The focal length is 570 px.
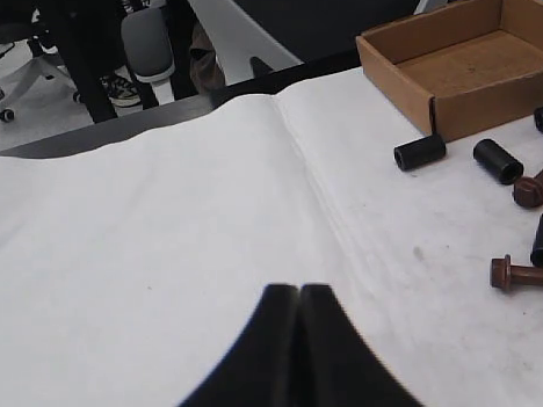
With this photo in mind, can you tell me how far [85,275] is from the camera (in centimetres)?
40.3

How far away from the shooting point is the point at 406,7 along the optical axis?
32.17 inches

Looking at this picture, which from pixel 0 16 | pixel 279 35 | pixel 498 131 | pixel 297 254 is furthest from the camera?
pixel 0 16

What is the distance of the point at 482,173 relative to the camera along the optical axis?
0.39 metres

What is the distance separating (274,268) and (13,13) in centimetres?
208.6

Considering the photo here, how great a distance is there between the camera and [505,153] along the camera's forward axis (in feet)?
1.23

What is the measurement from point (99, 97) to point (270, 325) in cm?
139.2

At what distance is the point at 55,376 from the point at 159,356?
61 millimetres

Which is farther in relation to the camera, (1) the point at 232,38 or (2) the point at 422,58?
(1) the point at 232,38

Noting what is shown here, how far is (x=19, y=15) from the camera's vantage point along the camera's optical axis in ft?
6.88

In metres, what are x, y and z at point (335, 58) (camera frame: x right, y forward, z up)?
(0.068, 0.595, 0.153)

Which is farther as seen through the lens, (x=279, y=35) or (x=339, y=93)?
(x=279, y=35)

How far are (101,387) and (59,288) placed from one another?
10.2cm

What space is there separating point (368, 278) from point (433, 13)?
0.31 m

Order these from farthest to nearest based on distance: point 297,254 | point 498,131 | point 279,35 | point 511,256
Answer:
point 279,35 → point 498,131 → point 297,254 → point 511,256

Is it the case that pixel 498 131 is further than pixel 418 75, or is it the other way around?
pixel 418 75

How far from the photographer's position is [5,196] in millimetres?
504

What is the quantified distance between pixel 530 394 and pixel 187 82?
2.815 feet

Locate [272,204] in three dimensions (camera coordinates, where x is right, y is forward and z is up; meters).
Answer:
(0.000, 0.417, -0.001)

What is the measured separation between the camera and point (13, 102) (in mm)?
2761

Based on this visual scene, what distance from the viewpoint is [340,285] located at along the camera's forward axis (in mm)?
337

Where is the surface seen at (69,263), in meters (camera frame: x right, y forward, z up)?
(-0.144, 0.418, -0.042)

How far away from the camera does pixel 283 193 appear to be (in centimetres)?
42.5
